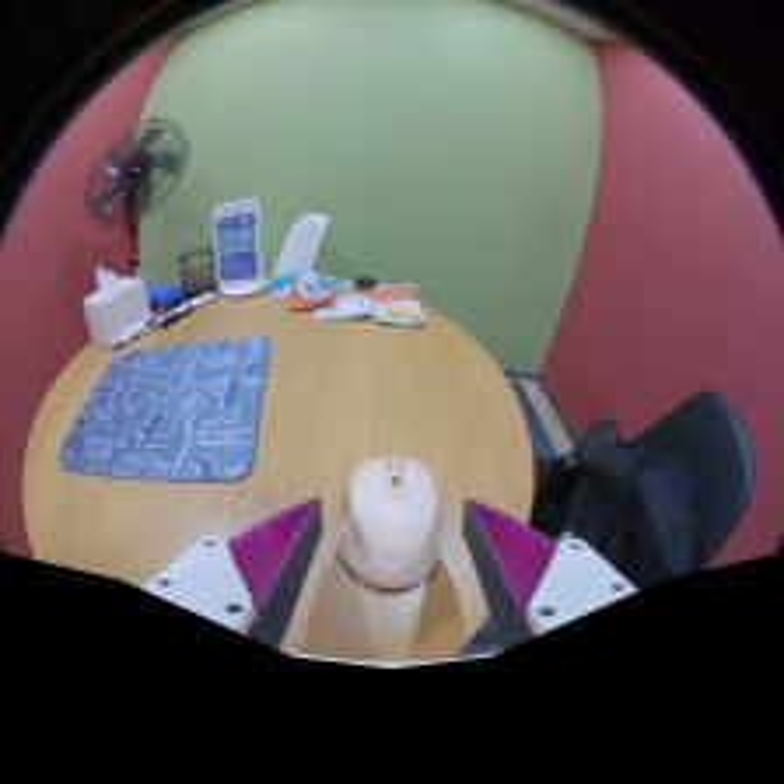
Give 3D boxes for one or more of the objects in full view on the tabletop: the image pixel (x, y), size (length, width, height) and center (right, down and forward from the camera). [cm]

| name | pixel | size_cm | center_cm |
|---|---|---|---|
| white computer mouse | [390, 533] | [9.2, 6.6, 4.2] | [-0.2, 9.5, 20.4] |

